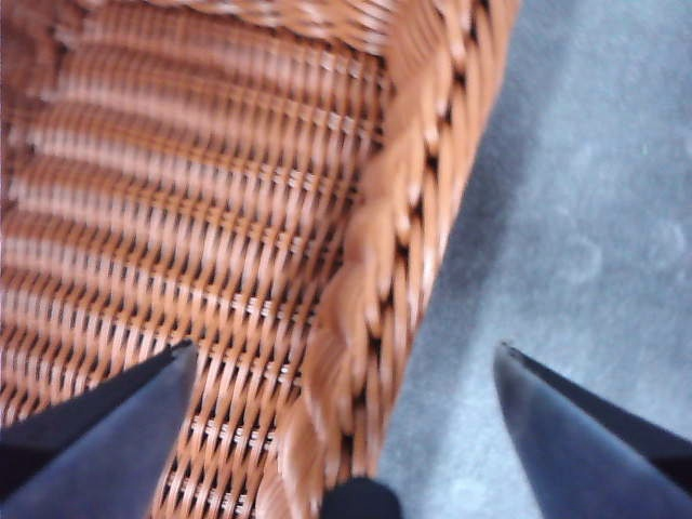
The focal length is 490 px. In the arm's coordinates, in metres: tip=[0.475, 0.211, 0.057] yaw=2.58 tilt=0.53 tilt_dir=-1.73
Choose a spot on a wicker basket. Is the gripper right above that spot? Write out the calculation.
Wicker basket: pixel (236, 183)
Going straight down, the gripper lands at: (354, 352)
Gap right in the picture: about -0.047 m
Gap up in the picture: about 0.056 m
Picture right, in the arm's axes = (cos(yaw), sin(yaw)) = (cos(2.58), sin(2.58)) = (-0.846, 0.533)
Picture up, in the arm's axes = (-sin(yaw), cos(yaw)) = (-0.533, -0.846)
Move = gap right * picture right + gap up * picture up = -0.047 * (-0.846, 0.533) + 0.056 * (-0.533, -0.846) = (0.010, -0.072) m
New position = tip + move = (0.475, 0.211) + (0.010, -0.072) = (0.485, 0.139) m
Distance to move = sqrt(0.010^2 + (-0.072)^2) = 0.073 m
Lined up (within 0.02 m)? 0.073 >= 0.02, so no
